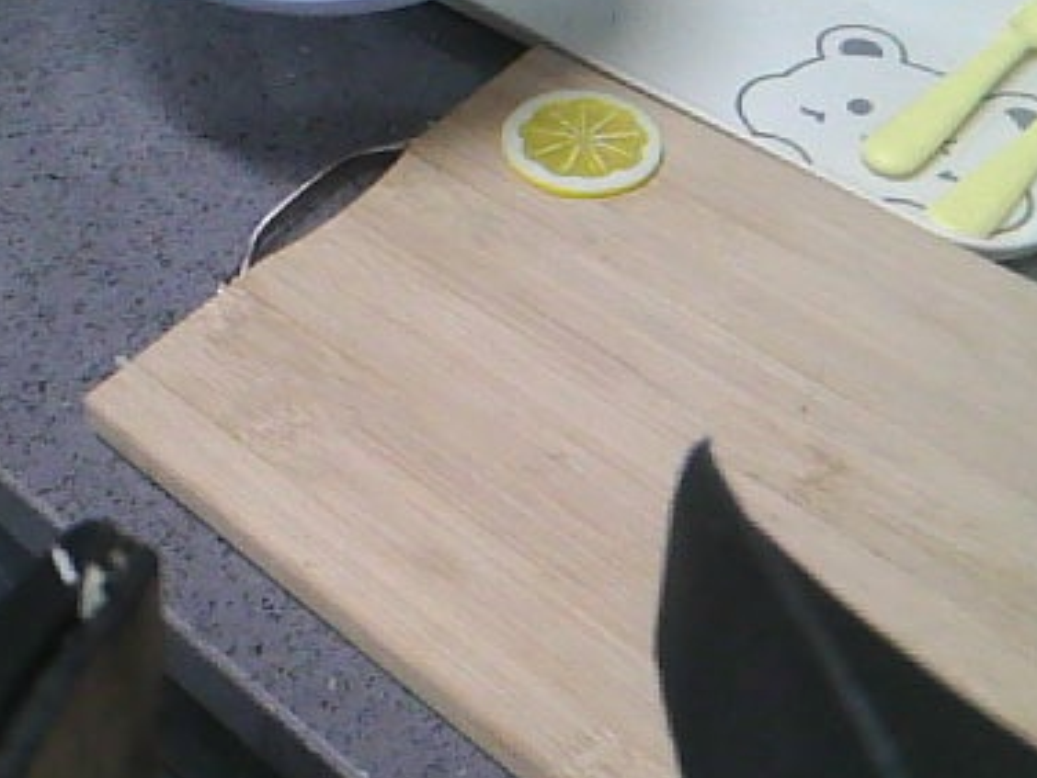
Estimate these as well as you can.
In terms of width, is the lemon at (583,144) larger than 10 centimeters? no
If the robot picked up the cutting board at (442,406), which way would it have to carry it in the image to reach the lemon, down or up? up
